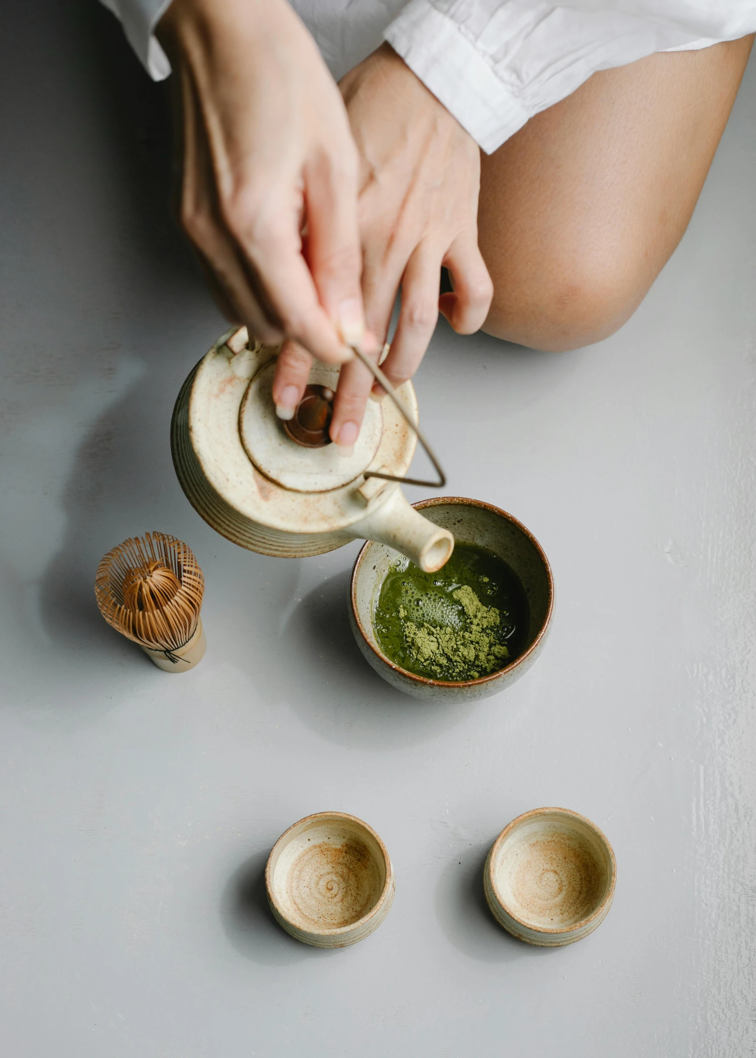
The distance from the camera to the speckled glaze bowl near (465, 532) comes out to eighty-two centimetres.
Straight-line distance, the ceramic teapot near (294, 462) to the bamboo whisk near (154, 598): fifteen centimetres.
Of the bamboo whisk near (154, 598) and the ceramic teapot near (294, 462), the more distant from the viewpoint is the bamboo whisk.
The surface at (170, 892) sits seventy-eight centimetres from the camera.
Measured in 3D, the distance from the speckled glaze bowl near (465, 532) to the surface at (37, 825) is thirty-two centimetres.
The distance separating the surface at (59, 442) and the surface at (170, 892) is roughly thirty-two centimetres.
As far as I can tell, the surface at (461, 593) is eighty-two centimetres from the camera.
